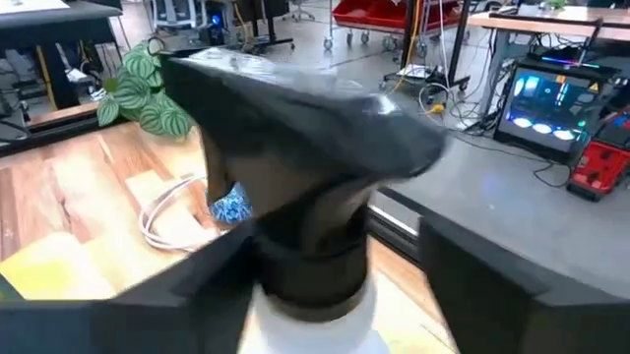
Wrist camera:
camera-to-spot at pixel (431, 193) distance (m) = 1.8
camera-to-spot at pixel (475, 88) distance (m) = 3.0
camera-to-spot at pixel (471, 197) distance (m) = 1.7
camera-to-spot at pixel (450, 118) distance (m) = 2.5
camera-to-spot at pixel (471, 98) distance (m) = 2.8
